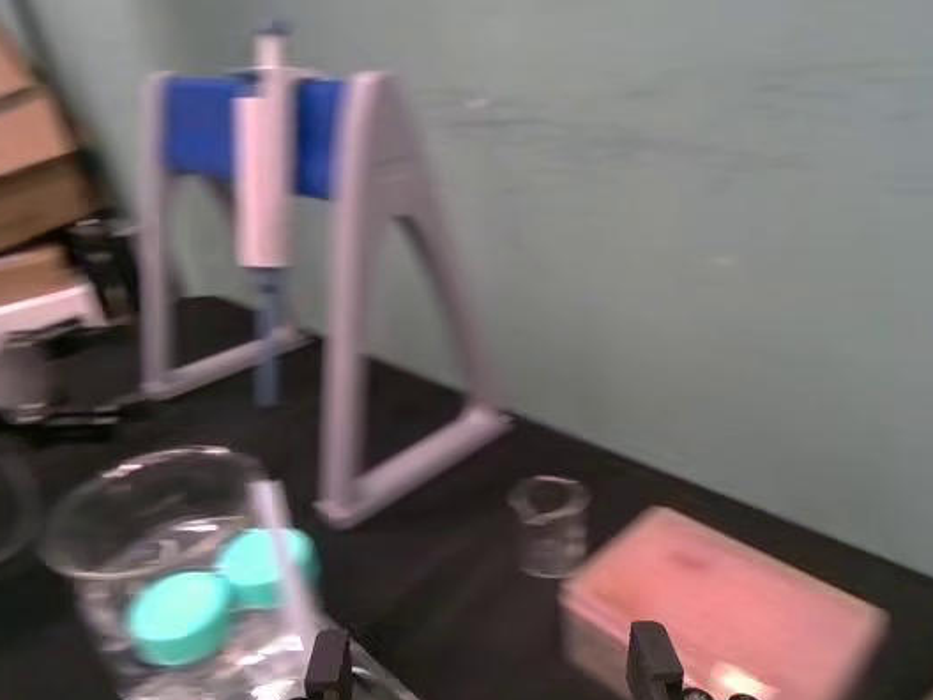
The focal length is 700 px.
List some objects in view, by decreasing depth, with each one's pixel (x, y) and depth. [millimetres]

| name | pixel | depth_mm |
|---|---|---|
| small glass beaker | [550, 511] | 424 |
| pipette stand | [357, 145] | 385 |
| turquoise cap | [248, 563] | 269 |
| turquoise cap | [181, 619] | 246 |

